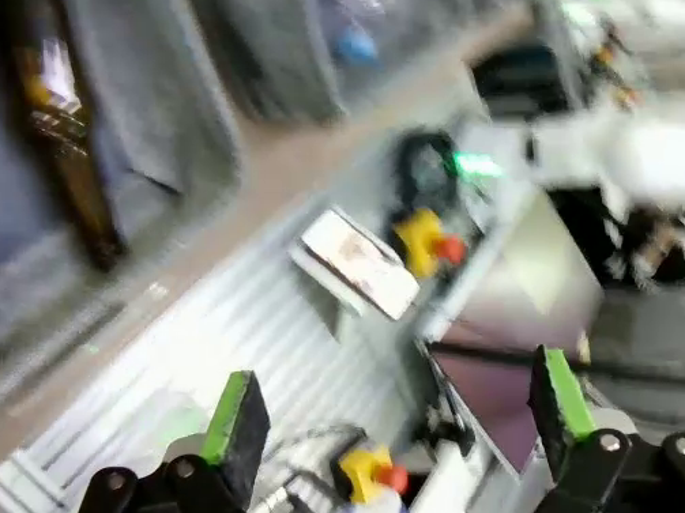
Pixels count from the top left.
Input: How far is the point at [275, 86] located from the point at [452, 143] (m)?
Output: Just about 0.585m.
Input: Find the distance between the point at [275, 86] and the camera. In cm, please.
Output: 34.9cm or so.
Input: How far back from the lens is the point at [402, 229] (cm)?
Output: Looks like 75.7cm.
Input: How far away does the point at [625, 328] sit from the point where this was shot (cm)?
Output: Maybe 302.1cm.
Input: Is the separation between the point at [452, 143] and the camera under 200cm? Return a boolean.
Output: true
